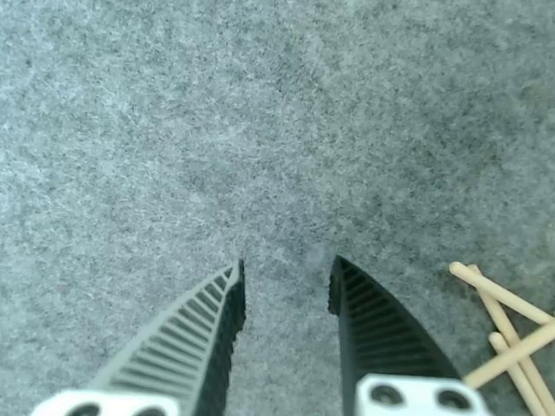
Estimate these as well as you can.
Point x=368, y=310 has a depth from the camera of 3.9 in.
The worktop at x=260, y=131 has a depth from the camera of 6.3 in.
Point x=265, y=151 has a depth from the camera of 6.4 in.
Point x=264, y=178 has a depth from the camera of 6.4 in.
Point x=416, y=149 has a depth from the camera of 6.4 in.
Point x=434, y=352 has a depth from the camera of 3.3 in.
